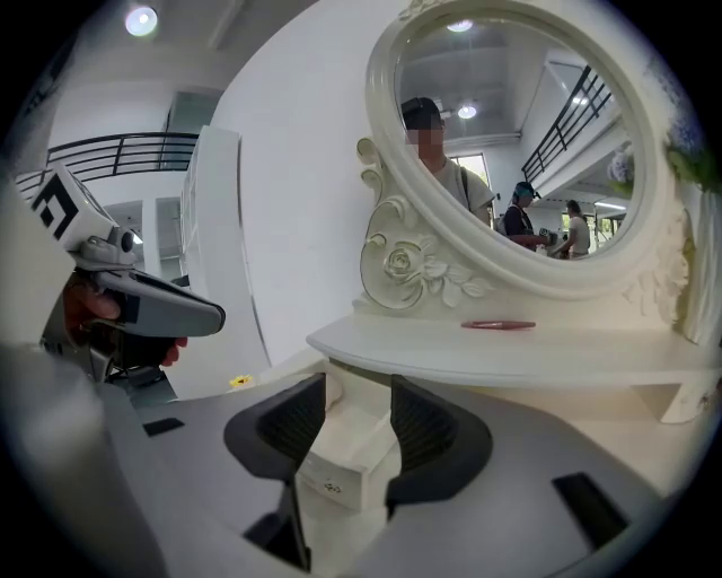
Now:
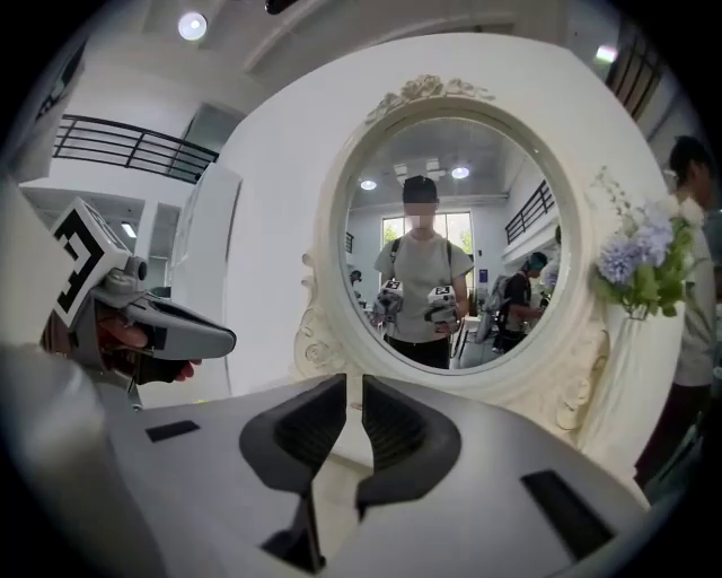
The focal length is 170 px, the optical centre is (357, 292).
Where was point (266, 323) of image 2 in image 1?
[303, 271]
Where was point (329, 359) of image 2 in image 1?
[422, 269]
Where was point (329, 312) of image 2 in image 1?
[417, 198]
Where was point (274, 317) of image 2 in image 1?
[313, 260]
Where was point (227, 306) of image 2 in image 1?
[250, 273]
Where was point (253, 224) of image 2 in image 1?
[265, 170]
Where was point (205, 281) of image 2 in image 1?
[222, 251]
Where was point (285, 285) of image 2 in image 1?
[323, 215]
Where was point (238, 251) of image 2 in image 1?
[253, 207]
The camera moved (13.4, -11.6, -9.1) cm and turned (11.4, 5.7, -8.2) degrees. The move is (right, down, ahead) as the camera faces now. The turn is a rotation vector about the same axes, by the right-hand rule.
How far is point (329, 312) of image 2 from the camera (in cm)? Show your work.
Match in image 1: (417, 198)
Lens distortion: too large to triangulate
Depth ≈ 34.3 cm
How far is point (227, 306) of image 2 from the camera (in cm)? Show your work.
Match in image 1: (250, 273)
Lens distortion: too large to triangulate
Depth ≈ 90.7 cm
